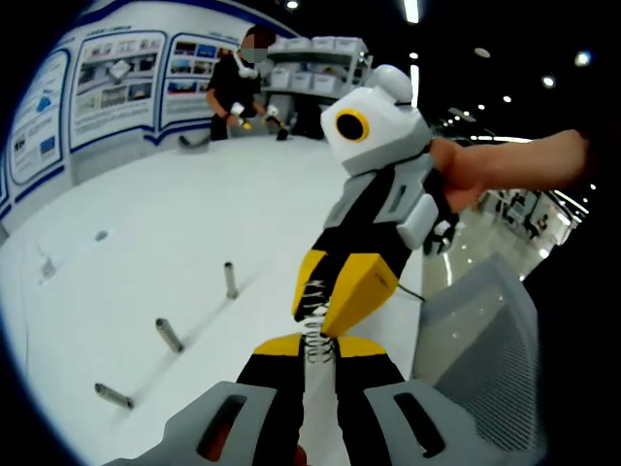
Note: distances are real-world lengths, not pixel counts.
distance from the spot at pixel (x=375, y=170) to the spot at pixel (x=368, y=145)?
2.6cm

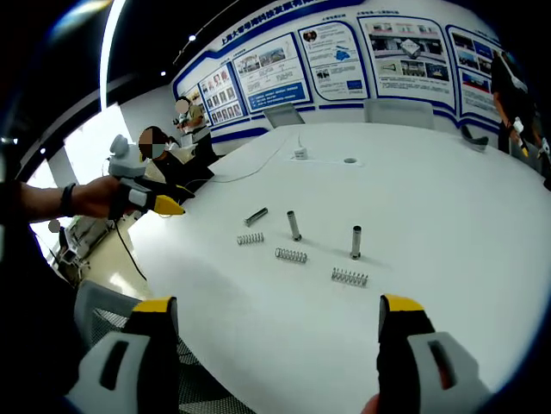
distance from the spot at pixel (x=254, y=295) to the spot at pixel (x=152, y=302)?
18.3cm

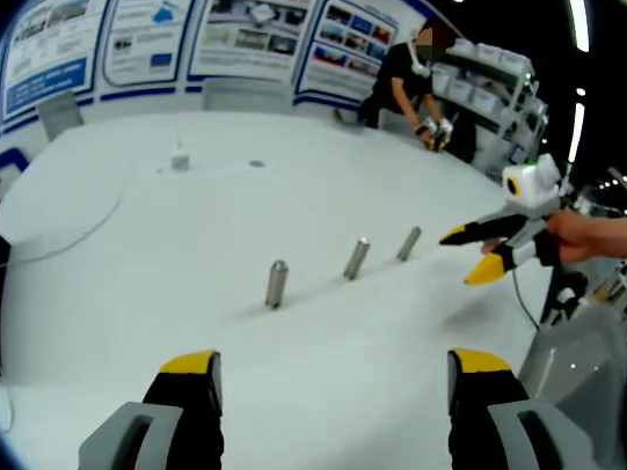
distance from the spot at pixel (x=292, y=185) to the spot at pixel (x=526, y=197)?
39.3cm

